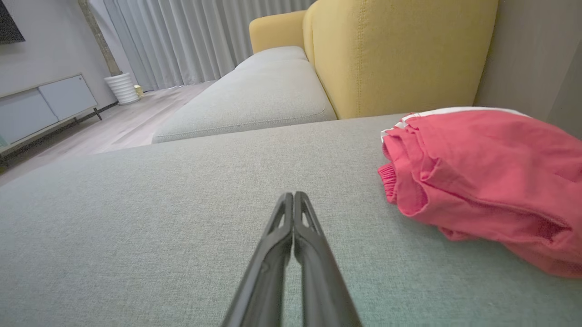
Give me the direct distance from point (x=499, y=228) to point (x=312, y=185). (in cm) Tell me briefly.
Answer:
Straight-line distance, point (x=499, y=228) to point (x=312, y=185): 15.9 cm.
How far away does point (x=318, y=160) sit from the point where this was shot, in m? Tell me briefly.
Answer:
The distance between the lens and point (x=318, y=160) is 0.294 m.
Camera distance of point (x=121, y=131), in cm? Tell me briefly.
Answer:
The camera sees point (x=121, y=131) at a depth of 196.2 cm.
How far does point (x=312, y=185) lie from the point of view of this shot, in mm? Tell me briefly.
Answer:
The range from the camera to point (x=312, y=185) is 251 mm.
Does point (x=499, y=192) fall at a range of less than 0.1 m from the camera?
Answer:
no
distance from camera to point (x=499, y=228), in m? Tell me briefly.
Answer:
The z-distance from the camera to point (x=499, y=228) is 0.146 m.
